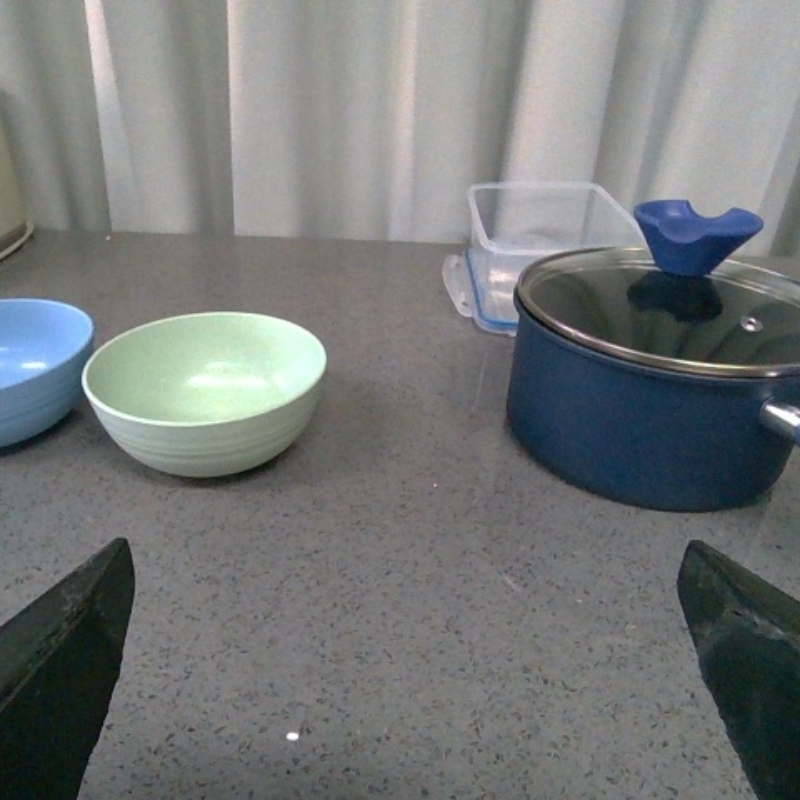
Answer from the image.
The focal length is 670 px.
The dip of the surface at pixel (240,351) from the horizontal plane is 68 deg.
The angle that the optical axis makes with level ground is 30 deg.
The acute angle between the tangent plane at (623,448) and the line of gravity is 3 deg.
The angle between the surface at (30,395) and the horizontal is 78 deg.
